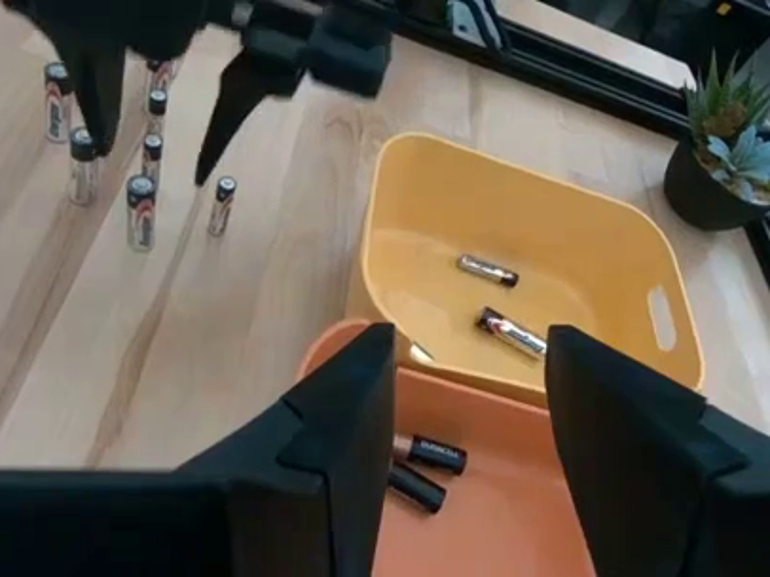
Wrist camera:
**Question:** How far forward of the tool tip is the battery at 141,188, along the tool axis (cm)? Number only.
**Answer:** 20.0

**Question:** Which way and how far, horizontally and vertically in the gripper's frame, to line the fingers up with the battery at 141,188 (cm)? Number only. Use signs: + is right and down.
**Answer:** -14.9, 2.8

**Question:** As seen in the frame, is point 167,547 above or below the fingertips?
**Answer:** below

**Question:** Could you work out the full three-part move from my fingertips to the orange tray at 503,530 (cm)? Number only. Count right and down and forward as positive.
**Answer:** 3.4, 19.5, 14.7

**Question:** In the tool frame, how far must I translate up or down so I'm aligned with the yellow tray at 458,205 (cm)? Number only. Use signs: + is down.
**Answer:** 6.5

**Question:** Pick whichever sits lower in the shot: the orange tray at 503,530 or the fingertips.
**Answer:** the orange tray at 503,530

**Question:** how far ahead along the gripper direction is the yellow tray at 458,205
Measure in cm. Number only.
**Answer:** 29.0

